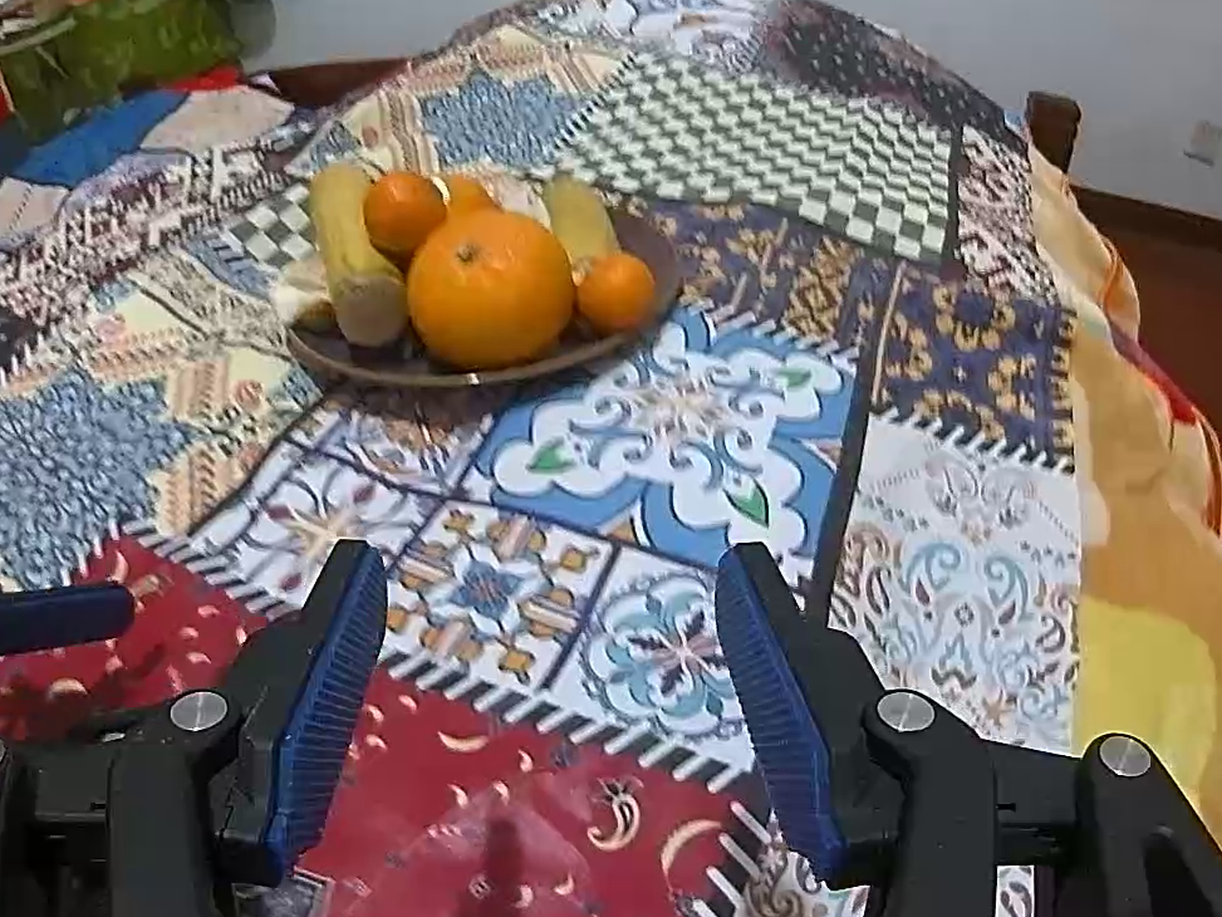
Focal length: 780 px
Query: The large orange at pixel (487,282) width?
Result: About 64 mm across.
Query: Compute the norm of the vector from the large orange at pixel (487,282) to the brown plate at pixel (382,366).
Result: Straight line: 69 mm.
